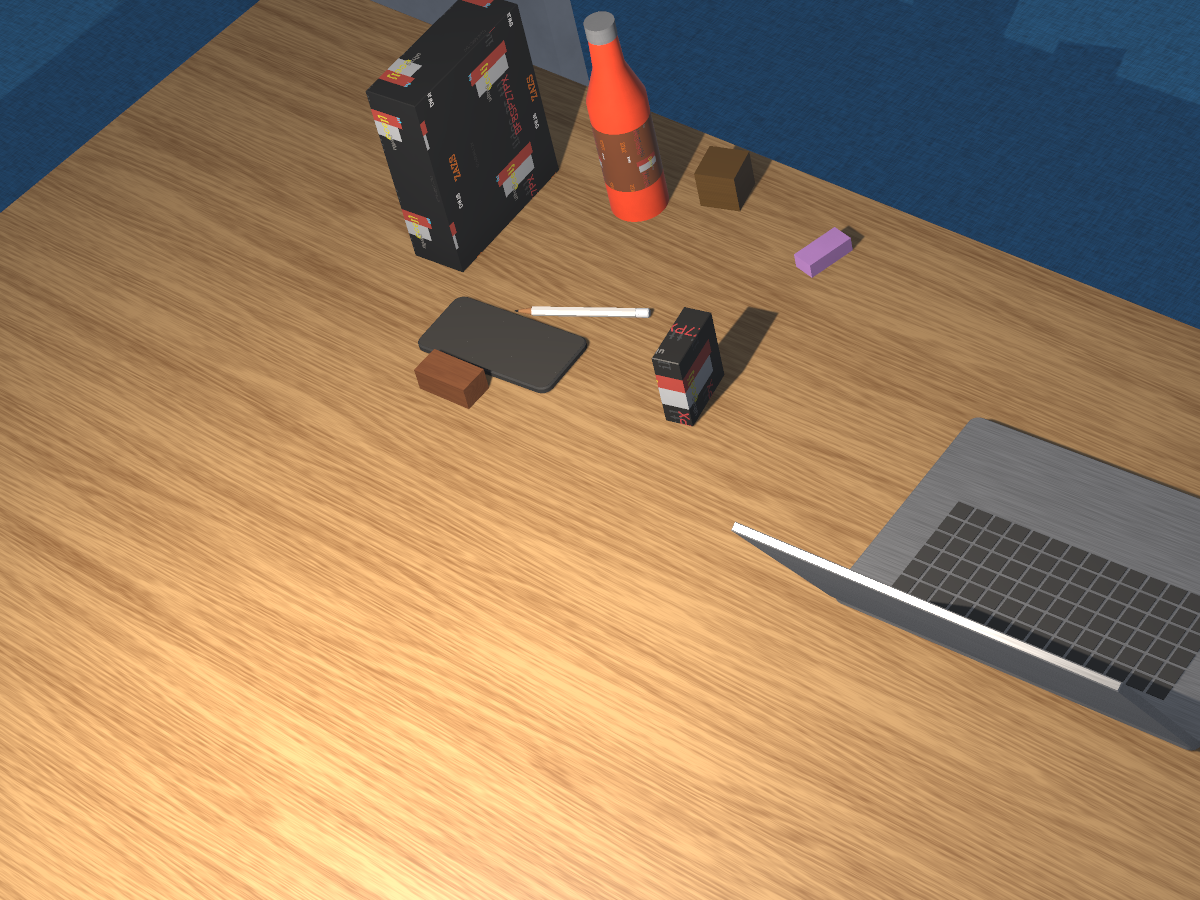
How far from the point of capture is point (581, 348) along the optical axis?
2.786 meters

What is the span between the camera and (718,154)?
2.892 m

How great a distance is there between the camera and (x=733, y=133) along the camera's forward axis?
392.9 cm

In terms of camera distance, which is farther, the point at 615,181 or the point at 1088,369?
the point at 615,181

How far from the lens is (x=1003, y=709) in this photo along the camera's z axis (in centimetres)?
240.5

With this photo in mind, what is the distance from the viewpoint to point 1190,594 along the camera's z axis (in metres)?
2.437

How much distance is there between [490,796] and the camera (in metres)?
2.440

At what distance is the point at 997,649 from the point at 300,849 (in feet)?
2.013

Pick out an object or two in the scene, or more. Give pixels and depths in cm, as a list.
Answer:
- laptop (1040,575): 248.1 cm
- block (724,178): 286.6 cm

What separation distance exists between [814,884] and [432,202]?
859mm

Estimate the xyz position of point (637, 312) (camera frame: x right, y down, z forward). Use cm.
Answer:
(3.6, -13.3, 280.5)

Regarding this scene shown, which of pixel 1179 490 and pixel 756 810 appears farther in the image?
pixel 1179 490

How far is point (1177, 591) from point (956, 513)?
8.34 inches

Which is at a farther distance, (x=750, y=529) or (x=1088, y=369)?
(x=1088, y=369)

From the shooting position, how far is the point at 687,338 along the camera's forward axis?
104.66 inches

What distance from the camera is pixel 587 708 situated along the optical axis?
2486mm

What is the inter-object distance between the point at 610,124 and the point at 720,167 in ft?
0.422

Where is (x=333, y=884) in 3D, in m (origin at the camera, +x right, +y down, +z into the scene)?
(-0.221, 0.360, 2.406)
